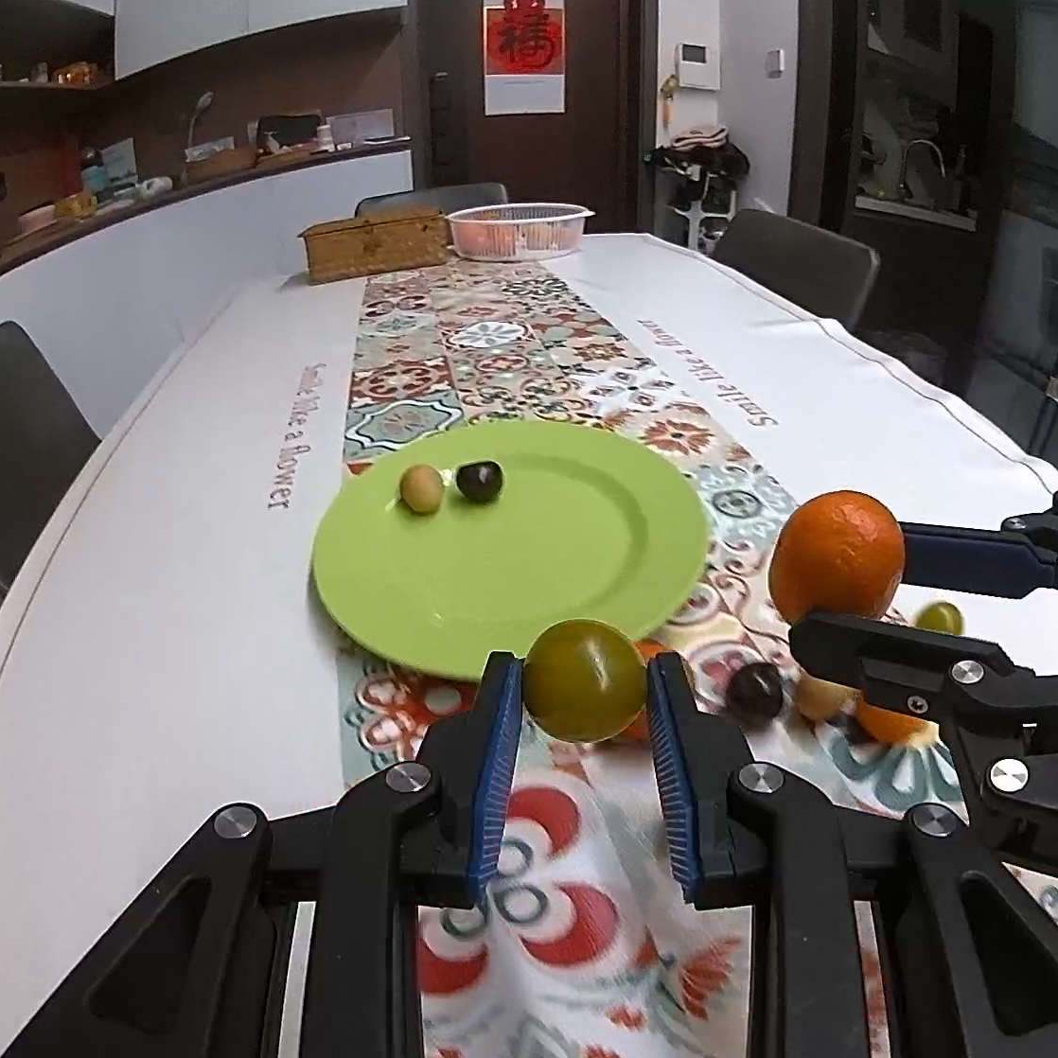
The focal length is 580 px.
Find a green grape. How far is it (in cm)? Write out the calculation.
Pixel: (586, 678)
Edges: (584, 619), (584, 743)
Apparent size = 743 - 619 = 124 px
Physical size ≈ 2.7 cm
Depth = focal length × physical size / apparent size = 580 × 2.7 / 124 = 12.6 cm
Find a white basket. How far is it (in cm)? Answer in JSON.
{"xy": [520, 229], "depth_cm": 88.8}
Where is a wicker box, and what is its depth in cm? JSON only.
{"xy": [378, 243], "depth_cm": 87.8}
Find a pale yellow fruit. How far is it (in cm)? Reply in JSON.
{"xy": [420, 489], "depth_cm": 33.7}
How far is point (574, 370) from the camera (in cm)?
53.4
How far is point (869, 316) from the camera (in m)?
2.066
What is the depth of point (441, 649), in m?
0.249
